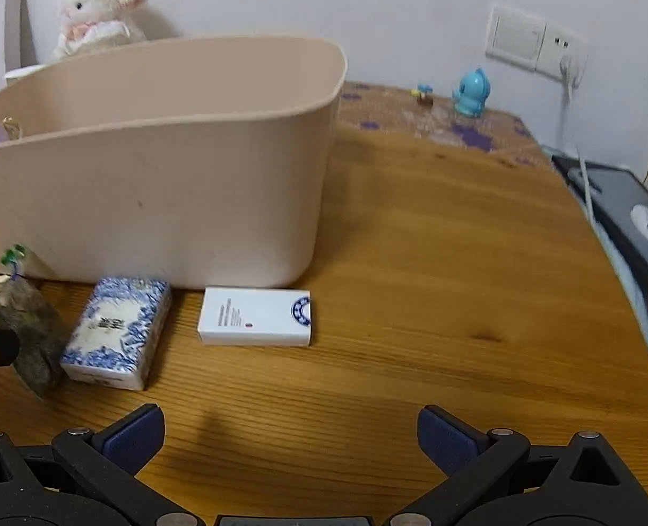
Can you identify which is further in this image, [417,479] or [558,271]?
[558,271]

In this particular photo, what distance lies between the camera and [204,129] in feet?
0.470

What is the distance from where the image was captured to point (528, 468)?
0.076 meters

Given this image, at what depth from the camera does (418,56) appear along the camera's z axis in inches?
20.71

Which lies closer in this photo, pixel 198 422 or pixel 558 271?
pixel 198 422

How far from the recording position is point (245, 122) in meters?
0.143

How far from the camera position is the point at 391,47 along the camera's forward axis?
52.2 cm

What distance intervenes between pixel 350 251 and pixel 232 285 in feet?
0.290

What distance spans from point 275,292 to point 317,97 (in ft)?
0.585

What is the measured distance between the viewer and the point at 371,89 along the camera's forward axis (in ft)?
1.756

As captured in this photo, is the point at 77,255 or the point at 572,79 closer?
the point at 77,255

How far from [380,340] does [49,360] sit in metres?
0.180

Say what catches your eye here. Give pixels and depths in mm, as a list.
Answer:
- blue figurine [472, 93]: 481 mm
- wall socket [555, 52]: 470 mm
- beige plastic bin [140, 173]: 156 mm
- wooden table [432, 273]: 257 mm
- white box [257, 316]: 202 mm
- blue-and-white patterned tissue pack [119, 332]: 178 mm

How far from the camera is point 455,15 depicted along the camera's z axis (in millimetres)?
472

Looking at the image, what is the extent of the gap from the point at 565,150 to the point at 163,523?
0.734m

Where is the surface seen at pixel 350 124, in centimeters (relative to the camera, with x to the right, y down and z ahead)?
(3.1, -15.6, 42.9)

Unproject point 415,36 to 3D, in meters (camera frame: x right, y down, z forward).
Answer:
(0.136, -0.337, 0.504)

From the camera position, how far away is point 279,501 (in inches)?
5.73
